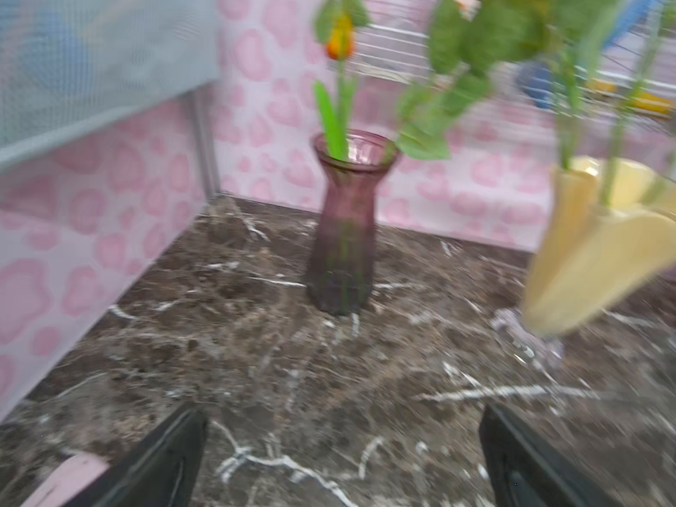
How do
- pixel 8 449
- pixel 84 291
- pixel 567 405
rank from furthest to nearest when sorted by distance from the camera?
1. pixel 84 291
2. pixel 567 405
3. pixel 8 449

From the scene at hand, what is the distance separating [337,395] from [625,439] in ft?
1.079

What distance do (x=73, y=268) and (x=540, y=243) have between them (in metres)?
0.594

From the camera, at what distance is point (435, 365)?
370mm

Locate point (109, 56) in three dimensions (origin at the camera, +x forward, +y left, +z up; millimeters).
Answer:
(268, 209, 169)

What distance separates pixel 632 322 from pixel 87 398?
751 mm

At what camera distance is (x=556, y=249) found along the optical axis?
0.305 metres

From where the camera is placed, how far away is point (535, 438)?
0.261 ft

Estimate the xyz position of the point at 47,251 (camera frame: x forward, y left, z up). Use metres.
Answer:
(0.359, 0.355, 0.002)

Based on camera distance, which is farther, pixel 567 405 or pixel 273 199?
pixel 273 199

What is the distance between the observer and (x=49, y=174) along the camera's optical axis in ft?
1.137

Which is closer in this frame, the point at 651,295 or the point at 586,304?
the point at 586,304

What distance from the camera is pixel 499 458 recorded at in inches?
3.55

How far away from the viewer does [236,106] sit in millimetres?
553

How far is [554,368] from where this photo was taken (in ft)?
1.252

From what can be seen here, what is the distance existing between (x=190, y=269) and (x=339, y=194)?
0.283 meters

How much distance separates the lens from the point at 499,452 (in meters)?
0.090

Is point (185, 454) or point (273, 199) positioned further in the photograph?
point (273, 199)

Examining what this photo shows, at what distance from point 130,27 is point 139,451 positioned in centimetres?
36.0

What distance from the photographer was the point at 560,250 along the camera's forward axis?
301 mm

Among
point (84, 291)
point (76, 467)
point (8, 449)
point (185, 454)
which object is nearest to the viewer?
point (185, 454)

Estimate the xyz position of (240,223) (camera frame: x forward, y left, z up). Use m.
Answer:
(0.557, 0.186, 0.054)

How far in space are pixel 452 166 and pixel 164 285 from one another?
52.1 centimetres
